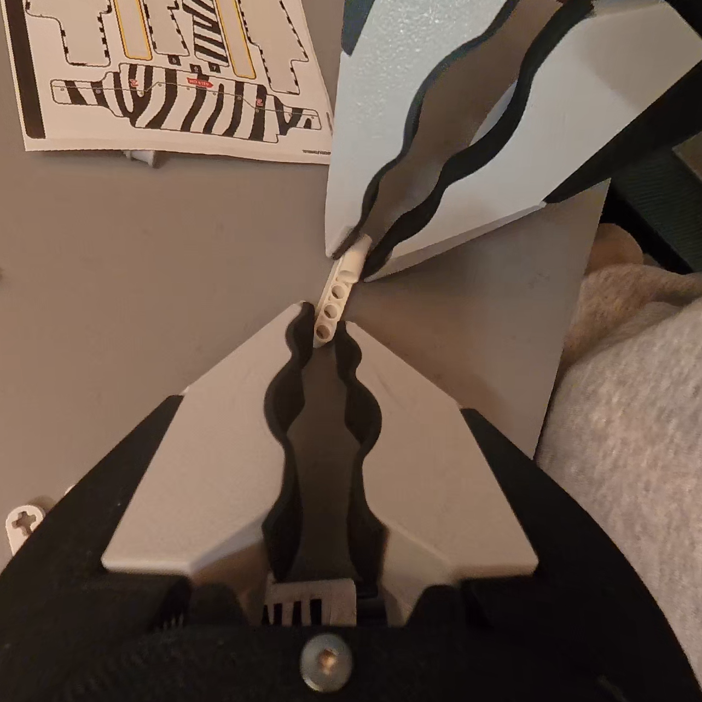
how far away is the point at column 571, row 384 from the camera in this shot
(in centimetres) No need to be exact.
19 centimeters.
distance from camera to the point at column 12, row 515 in centimetres? No need to be exact.
10 centimeters.
What is the distance between the camera and the point at column 10, row 38 in centimetres? No need to be exact.
13 centimeters.
Compute the norm of the vector from the point at column 540, row 190 to the point at column 267, row 306. (in centimetres) No need to be exact.
9 centimeters.
Next, the distance between the point at column 195, row 97 and the point at column 10, row 38. (in centimetres) No need to be exact.
5 centimeters.
Quick one: depth of the point at column 195, row 97 in centimetres? No need to be exact.
15 centimeters.
how far away is the point at column 571, row 384 from the point at column 12, row 515
(in centimetres) No need to be exact.
20 centimeters.
How far is the point at column 267, row 306 from where the picture was taken in centimetres? No need to be exact.
15 centimeters.
